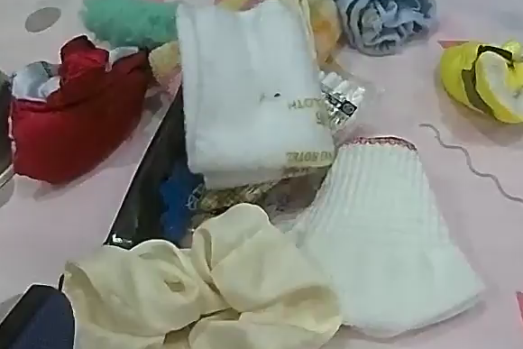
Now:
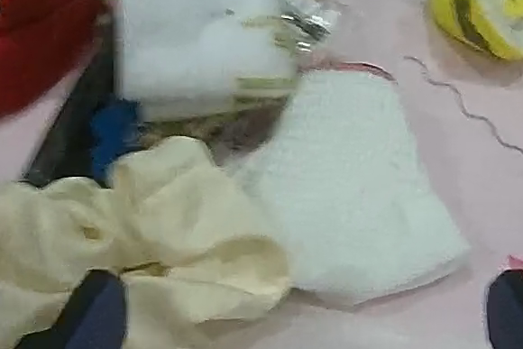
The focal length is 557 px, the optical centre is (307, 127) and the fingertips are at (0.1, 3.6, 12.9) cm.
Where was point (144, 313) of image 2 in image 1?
out of view
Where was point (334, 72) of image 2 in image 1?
[366, 144]
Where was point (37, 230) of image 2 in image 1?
[134, 286]
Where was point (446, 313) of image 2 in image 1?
[467, 341]
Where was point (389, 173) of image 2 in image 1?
[415, 227]
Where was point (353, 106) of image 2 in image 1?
[383, 173]
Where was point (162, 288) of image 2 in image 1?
[240, 330]
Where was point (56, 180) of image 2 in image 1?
[140, 242]
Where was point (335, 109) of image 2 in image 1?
[368, 175]
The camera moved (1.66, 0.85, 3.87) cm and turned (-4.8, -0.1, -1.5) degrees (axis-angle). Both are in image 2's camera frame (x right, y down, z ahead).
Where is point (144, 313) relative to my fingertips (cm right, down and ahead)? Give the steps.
Same point in image 1: out of view, so can't triangulate
Depth: about 15.5 cm
Right of the camera: about -4.9 cm
Down from the camera: about 5.6 cm
From the fingertips = (right, down, depth) - fingertips = (-4.9, 5.6, 15.5) - (0.1, 3.6, 12.9) = (-5.0, 2.0, 2.6) cm
Between the fingers? no
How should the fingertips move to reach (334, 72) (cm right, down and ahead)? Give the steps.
Same point in image 1: (366, 144)
Lens distortion: small
With the camera's turn undone = (366, 144) rotated by (4.8, 0.1, 1.5) degrees = (367, 99)
Shift in x = 367 - 334 = 33 px
Pixels from centre = 367 - 307 = 60 px
Depth = (focal length * move right - pixels from centre * move ahead) / shift = (557 * 1.66 - 60 * 3.87) / 33 = (924.62 - 232.2) / 33 = 692.42 / 33 = 21.0 cm
Right of the camera = (x - centre x) * depth / focal length = (334 - 307) * 21.0 / 557 = 1.0 cm
Down from the camera = (y - centre y) * depth / focal length = (72 - 127) * 21.0 / 557 = -2.1 cm
From the fingertips = (right, down, depth) - fingertips = (1.0, -2.1, 21.0) - (0.1, 3.6, 12.9) = (0.9, -5.7, 8.1) cm
Between the fingers? no
